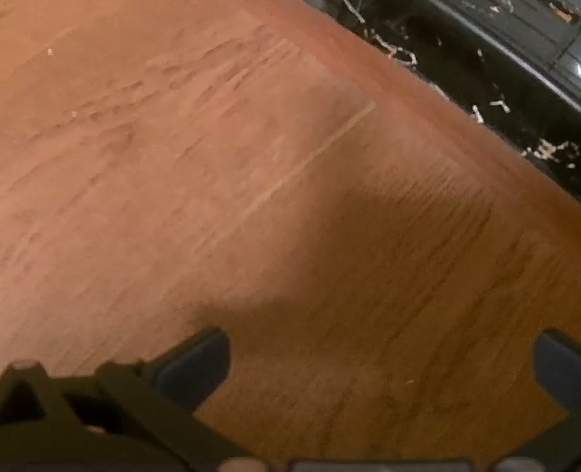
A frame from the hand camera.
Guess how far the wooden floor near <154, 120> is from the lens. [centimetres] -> Approx. 25.0 centimetres.
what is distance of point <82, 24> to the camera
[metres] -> Approx. 0.282 metres.
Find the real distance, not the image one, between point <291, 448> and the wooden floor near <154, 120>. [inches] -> Approx. 7.1 inches.
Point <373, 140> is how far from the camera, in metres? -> Approx. 0.255 metres.
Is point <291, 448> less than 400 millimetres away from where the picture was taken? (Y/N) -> Y.
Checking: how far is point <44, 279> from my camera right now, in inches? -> Approx. 8.1 inches.
